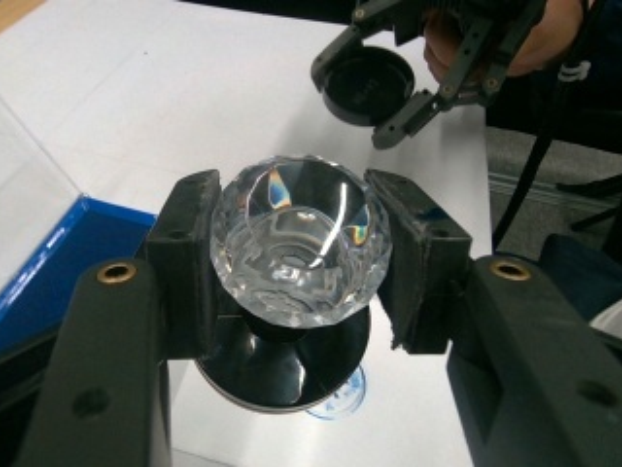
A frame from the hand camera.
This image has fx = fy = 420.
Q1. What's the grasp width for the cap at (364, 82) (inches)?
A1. 2.2 in

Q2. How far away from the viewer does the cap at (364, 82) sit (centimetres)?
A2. 25.1 cm

